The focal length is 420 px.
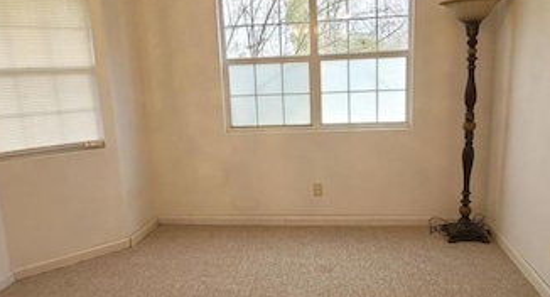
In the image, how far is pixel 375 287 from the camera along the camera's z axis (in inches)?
105

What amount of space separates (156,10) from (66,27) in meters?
0.81

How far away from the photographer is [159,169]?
3936 millimetres

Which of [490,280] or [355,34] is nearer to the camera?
[490,280]

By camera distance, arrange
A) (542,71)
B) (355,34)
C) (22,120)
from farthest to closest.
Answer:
(355,34) → (22,120) → (542,71)

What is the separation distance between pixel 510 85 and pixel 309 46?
5.20 feet

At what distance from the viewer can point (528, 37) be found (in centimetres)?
270

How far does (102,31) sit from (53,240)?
162 cm

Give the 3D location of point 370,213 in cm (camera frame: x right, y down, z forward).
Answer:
(85, 58, 371)

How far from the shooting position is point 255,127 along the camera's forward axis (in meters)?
3.79

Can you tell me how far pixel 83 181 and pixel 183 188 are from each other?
3.06 feet

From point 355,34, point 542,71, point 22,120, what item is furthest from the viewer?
point 355,34

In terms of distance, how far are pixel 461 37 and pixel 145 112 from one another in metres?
2.75

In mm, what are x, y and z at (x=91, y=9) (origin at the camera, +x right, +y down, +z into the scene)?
(-1363, -1034, 3169)

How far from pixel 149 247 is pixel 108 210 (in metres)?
0.45

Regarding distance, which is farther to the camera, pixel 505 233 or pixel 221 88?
pixel 221 88

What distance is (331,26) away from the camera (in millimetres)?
3580

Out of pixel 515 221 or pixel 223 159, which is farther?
pixel 223 159

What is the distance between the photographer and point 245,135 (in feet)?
12.4

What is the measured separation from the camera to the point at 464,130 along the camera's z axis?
10.8 ft

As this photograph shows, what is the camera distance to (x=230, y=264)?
311 centimetres

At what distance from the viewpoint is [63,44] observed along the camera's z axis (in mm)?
3100

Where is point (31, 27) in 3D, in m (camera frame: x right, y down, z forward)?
(-1.70, -0.84, 2.97)
